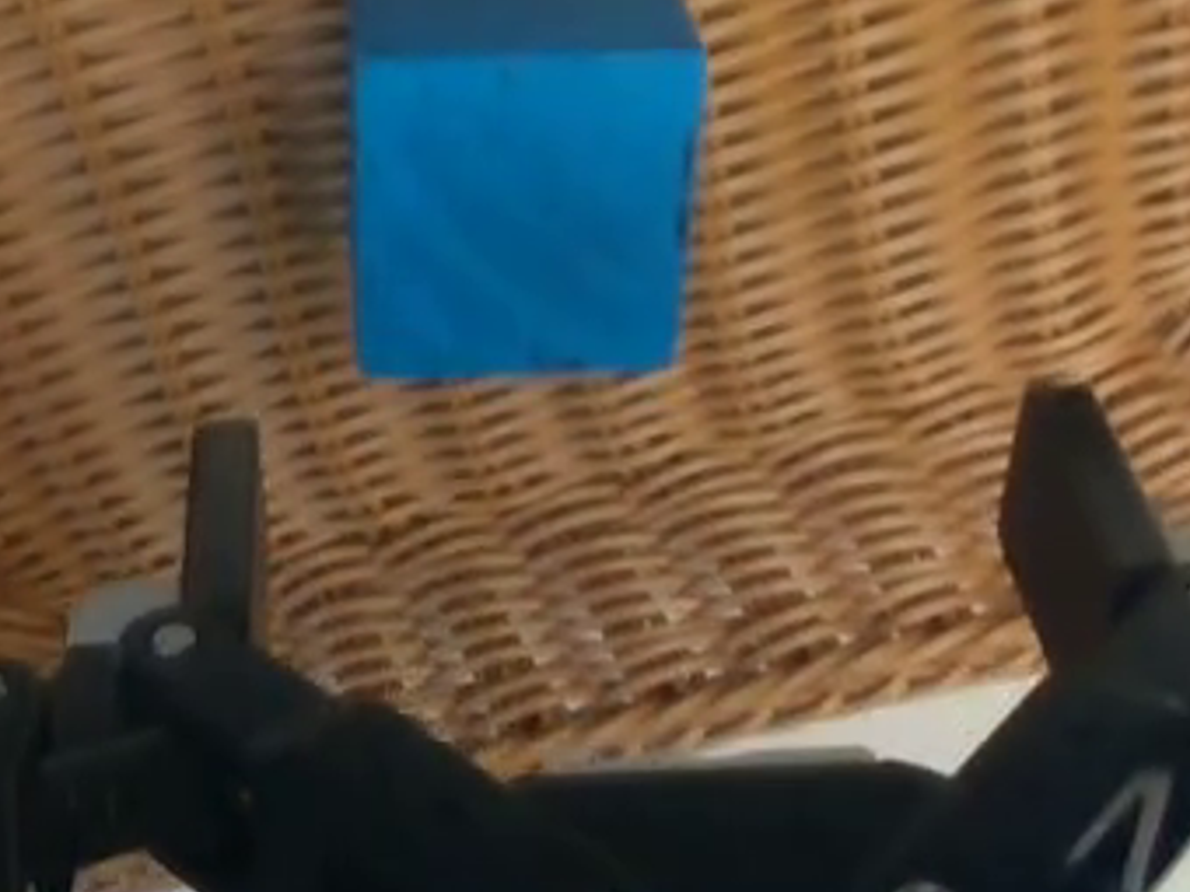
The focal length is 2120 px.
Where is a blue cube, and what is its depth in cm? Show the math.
Position in the image: (530, 85)
Opposite edges: (355, 164), (694, 164)
Span in pixels = 694 - 355 = 339 px
Physical span ≈ 4.9 cm
Depth = focal length * physical span / span in pixels = 2120 * 4.9 / 339 = 30.6 cm
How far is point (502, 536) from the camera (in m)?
0.40
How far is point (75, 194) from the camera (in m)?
0.36
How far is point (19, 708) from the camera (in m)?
0.18
